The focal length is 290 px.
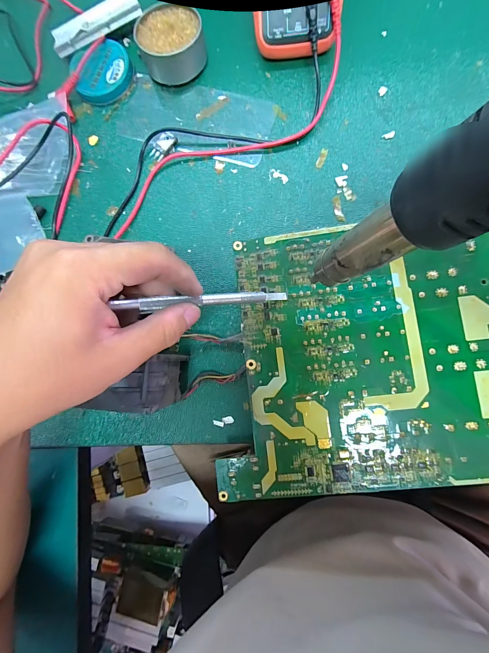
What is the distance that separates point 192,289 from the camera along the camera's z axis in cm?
18.2

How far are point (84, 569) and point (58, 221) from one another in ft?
1.075

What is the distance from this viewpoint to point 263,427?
0.722 ft

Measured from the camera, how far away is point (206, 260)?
0.276m

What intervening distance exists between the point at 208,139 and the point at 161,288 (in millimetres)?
189

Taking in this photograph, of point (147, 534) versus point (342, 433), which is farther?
point (147, 534)

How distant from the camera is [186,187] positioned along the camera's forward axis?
0.287 metres

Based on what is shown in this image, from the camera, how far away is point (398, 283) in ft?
0.720

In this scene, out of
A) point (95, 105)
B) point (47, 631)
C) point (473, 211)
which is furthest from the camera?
point (95, 105)

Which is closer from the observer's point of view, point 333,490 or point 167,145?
point 333,490

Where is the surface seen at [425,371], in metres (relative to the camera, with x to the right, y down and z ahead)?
(0.130, 0.033, 0.211)

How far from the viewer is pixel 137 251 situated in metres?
0.145

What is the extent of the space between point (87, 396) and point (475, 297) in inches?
10.38

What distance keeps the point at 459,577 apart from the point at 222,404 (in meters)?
0.287

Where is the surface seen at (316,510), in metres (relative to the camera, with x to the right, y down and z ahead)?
(0.084, 0.216, 0.343)

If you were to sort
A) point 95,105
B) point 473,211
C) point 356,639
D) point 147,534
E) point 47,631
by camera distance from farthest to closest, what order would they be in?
1. point 147,534
2. point 95,105
3. point 47,631
4. point 356,639
5. point 473,211

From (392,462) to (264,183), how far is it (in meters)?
0.257

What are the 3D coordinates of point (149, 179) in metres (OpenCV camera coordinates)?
(-0.094, -0.145, 0.289)

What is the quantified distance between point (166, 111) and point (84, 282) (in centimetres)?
25.9

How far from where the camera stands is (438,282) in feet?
0.711

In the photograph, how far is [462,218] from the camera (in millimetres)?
97

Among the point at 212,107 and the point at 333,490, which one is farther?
the point at 212,107

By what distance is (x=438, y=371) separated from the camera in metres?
0.210
